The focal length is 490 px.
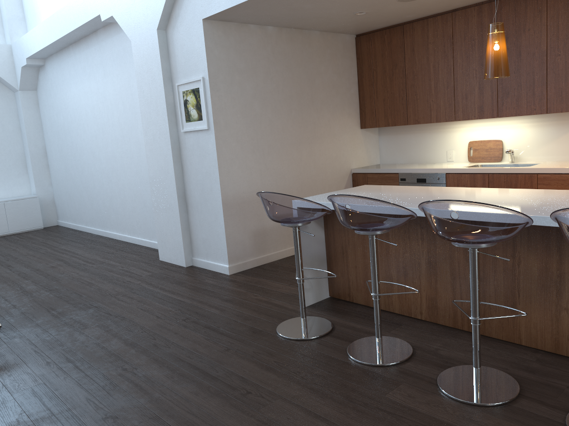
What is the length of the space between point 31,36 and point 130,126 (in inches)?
116

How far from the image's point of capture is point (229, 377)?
2877 millimetres

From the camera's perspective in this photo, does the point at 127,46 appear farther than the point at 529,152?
Yes

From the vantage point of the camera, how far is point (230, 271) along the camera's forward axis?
5.03 meters

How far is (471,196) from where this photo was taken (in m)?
3.25

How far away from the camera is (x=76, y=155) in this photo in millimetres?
8186

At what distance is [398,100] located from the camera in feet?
19.0

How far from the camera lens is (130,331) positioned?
373 centimetres

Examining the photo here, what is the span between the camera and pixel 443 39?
526cm

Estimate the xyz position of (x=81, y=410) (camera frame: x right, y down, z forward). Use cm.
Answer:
(-109, 107, 265)

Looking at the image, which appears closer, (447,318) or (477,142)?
(447,318)

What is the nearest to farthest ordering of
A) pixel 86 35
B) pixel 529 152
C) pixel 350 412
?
1. pixel 350 412
2. pixel 529 152
3. pixel 86 35

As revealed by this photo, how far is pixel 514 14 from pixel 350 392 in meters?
3.99

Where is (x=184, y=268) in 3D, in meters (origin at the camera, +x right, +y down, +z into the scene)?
(-1.11, 0.61, 5.45)

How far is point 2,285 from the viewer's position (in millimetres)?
5391

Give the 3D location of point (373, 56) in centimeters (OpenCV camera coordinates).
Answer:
(108, -189, 595)

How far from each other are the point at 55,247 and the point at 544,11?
6.81 m

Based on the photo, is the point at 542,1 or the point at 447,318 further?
the point at 542,1

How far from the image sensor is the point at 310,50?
5.61 metres

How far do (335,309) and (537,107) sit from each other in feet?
9.22

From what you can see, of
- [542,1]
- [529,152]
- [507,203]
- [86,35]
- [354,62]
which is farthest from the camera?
[86,35]

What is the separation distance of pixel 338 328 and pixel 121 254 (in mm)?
3866

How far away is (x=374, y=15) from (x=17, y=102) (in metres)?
7.10
